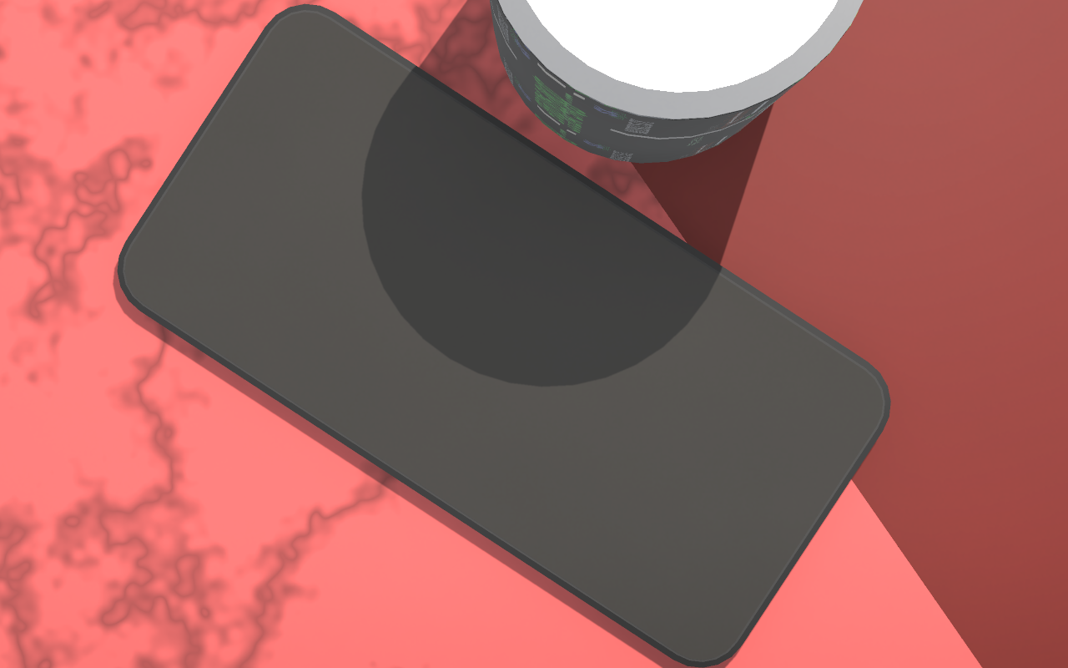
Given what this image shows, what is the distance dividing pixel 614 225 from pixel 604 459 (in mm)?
50

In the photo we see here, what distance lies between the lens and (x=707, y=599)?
1.543 ft

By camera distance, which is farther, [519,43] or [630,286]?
[630,286]

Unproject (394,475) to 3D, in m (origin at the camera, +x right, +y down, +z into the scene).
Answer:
(-0.030, 0.031, 0.471)

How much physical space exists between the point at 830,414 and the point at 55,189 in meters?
0.18

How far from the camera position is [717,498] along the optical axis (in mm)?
470

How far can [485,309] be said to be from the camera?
46.9 cm

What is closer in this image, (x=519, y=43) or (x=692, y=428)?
(x=519, y=43)

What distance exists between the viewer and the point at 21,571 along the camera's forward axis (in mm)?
479

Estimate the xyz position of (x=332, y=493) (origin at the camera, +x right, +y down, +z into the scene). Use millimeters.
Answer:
(-44, 35, 478)

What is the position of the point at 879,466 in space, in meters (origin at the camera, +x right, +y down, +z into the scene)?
(0.076, 0.029, 0.478)

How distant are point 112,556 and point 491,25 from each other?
14.3 centimetres

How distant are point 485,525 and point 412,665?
0.04 m

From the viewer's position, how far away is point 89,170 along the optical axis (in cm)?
47.7

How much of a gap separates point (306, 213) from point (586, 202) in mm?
60

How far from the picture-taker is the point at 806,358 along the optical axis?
1.540 feet

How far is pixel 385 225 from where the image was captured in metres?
0.47

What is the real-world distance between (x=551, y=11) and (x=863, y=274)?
0.481 ft

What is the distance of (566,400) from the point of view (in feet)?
1.54

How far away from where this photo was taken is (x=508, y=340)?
47.0cm
